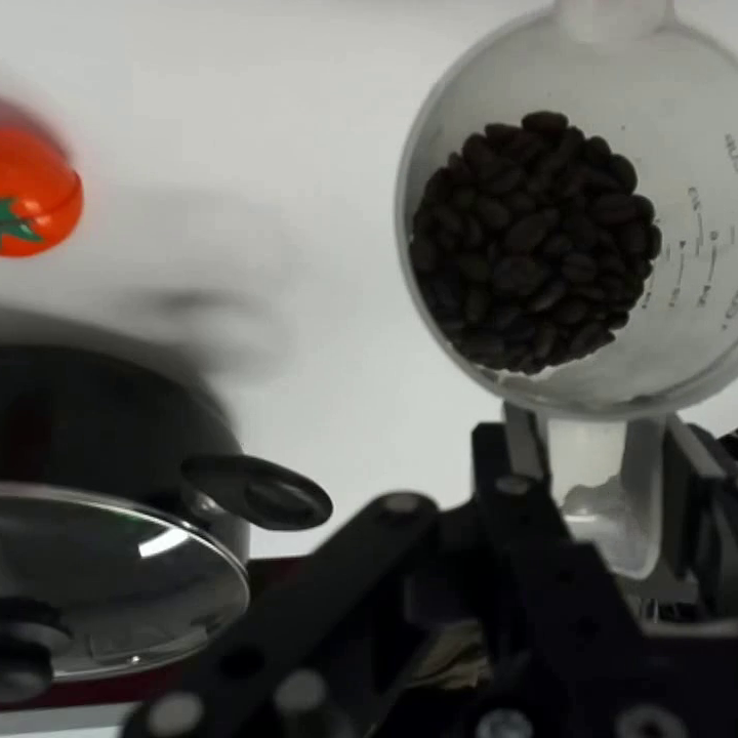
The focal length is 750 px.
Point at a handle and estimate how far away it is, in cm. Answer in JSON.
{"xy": [260, 490], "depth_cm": 38.4}
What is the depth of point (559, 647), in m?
0.09
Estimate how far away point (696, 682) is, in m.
0.09
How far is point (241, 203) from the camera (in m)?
0.36
